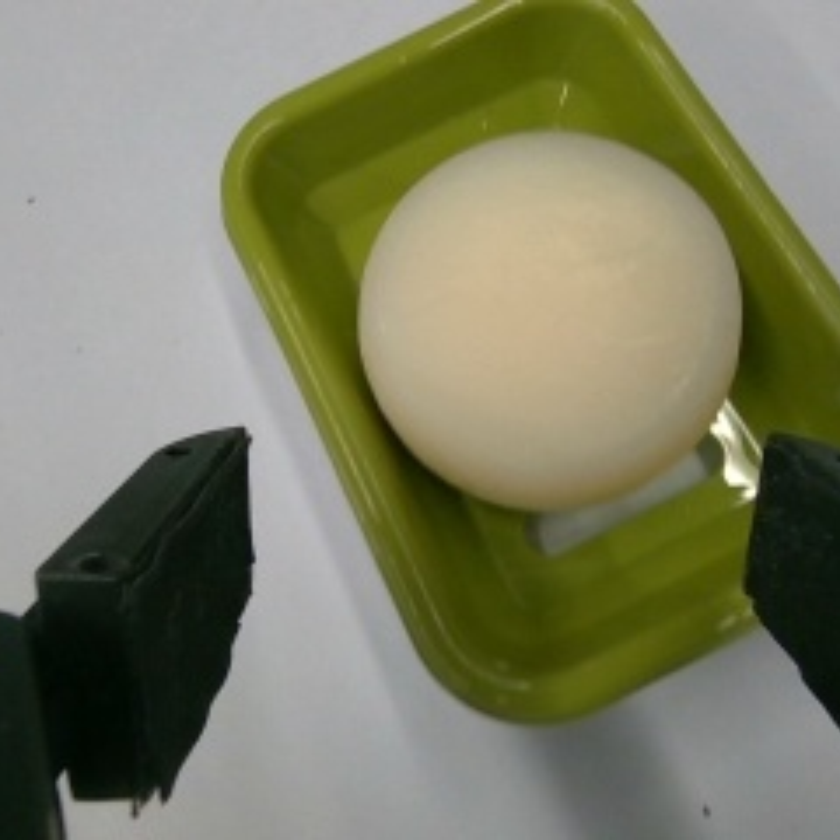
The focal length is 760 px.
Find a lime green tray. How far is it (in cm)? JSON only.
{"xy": [544, 631], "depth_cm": 14.3}
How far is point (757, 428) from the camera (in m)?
0.152
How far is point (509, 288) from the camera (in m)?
0.125
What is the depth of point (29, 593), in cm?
17.1
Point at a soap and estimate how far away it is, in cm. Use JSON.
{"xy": [554, 288], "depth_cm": 12.5}
